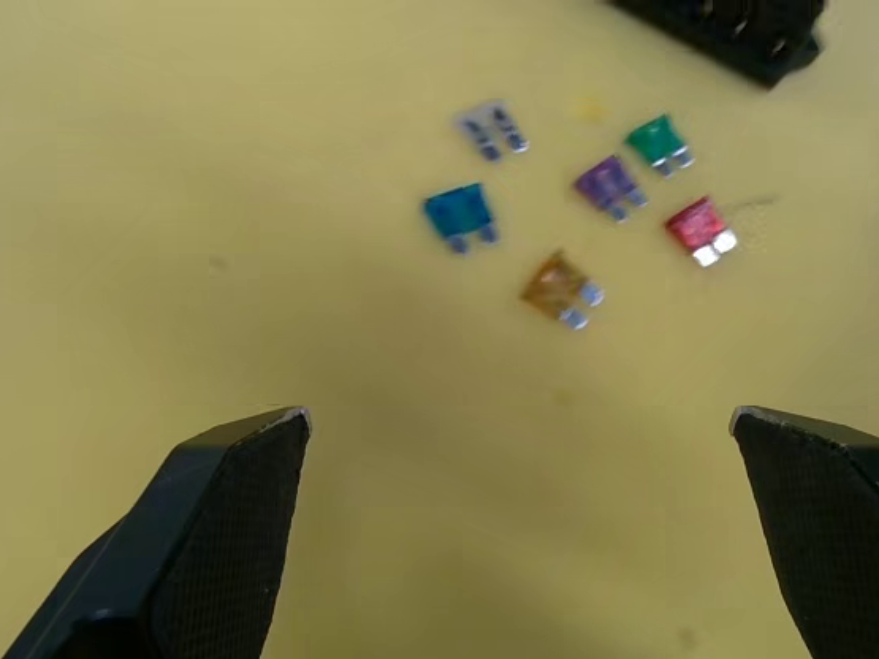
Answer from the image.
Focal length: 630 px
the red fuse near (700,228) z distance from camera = 19.8 cm
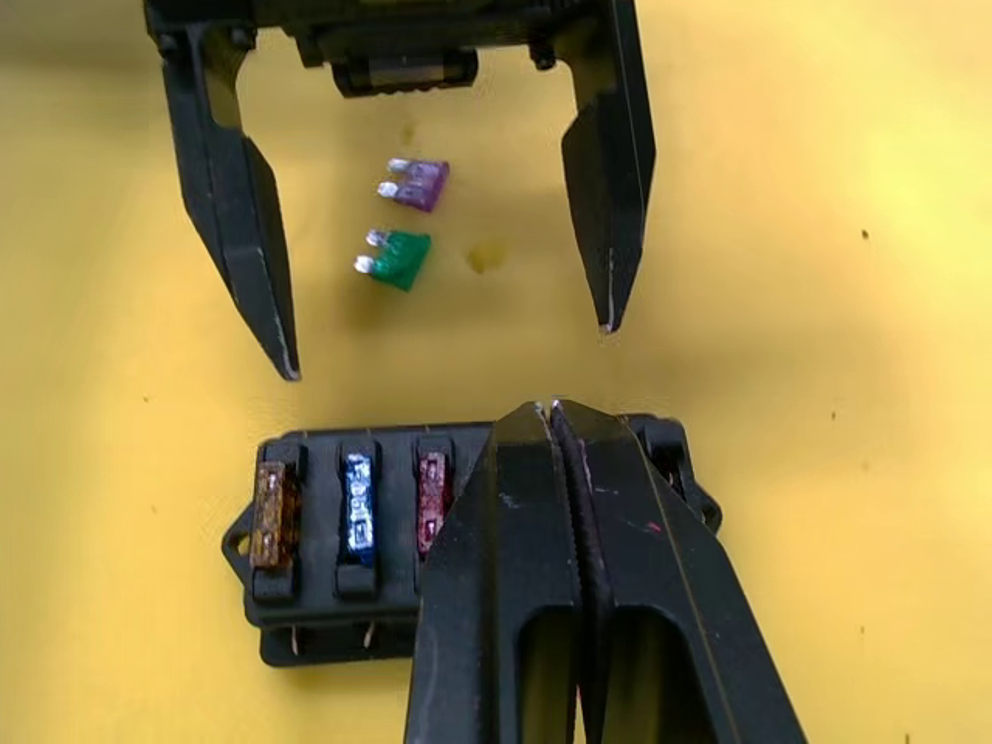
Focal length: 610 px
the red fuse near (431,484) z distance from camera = 11.3 cm
